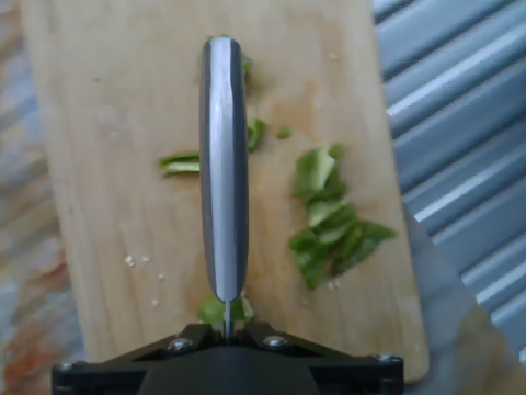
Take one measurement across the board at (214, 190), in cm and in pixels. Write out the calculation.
Physical span ≈ 23.4 cm
Endpoints: (60, 217), (392, 161)
Apparent span = sqrt((392 - 60)^2 + (217 - 161)^2) = 337 px
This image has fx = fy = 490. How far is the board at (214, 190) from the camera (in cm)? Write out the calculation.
Depth = focal length * physical span / apparent span = 490 * 23.4 / 337 = 34.0 cm
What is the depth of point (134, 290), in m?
0.344
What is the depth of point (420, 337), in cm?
35.7
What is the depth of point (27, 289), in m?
0.356
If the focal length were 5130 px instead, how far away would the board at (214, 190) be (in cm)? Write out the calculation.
Depth = focal length * physical span / apparent span = 5130 * 23.4 / 337 = 356.2 cm
